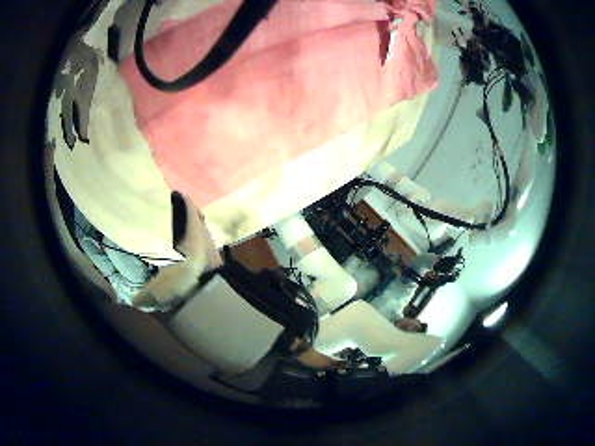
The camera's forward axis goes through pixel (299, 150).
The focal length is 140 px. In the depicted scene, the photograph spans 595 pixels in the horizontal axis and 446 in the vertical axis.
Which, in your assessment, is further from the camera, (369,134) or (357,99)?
(369,134)

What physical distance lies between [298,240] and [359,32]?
445 mm

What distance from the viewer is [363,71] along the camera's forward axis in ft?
0.579

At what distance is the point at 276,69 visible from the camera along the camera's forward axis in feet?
0.403

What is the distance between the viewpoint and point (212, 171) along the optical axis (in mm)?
150

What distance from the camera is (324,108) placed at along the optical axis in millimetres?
181

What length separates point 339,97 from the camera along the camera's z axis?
7.16 inches

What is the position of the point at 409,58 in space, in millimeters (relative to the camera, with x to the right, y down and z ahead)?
(245, -204, 221)

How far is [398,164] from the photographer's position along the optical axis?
126.0cm

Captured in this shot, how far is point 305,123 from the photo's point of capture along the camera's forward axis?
0.597 ft

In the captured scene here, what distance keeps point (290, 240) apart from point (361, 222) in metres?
0.290

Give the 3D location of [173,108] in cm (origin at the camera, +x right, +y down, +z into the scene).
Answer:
(-11.5, -3.8, 9.7)

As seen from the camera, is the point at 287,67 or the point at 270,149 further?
the point at 270,149

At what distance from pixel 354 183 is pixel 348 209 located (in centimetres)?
14.4

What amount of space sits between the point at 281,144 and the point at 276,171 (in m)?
0.079

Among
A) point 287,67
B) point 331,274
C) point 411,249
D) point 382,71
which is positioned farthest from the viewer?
point 411,249

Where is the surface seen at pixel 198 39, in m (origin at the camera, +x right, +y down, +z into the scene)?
(-0.081, -0.088, 0.075)

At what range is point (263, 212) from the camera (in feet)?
0.975

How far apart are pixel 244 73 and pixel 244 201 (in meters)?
0.216

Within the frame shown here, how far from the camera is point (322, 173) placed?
33.9 cm

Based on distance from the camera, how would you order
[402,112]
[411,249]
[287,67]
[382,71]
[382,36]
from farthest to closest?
[411,249]
[402,112]
[382,71]
[382,36]
[287,67]

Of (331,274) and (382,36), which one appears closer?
(382,36)

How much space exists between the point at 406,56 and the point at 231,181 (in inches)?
15.57
